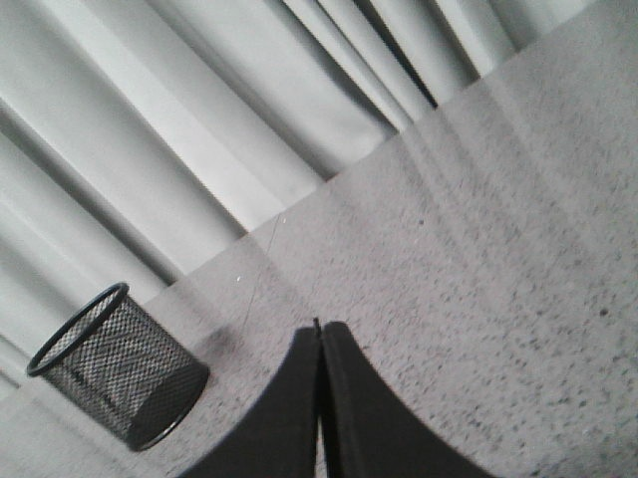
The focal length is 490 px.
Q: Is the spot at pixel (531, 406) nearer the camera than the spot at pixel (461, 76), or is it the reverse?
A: spot at pixel (531, 406)
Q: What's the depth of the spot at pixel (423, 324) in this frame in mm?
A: 265
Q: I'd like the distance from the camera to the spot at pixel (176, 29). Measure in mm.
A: 600
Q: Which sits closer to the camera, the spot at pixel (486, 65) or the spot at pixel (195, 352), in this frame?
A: spot at pixel (195, 352)
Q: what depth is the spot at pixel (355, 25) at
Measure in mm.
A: 575
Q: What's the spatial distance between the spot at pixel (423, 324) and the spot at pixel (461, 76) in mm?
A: 439
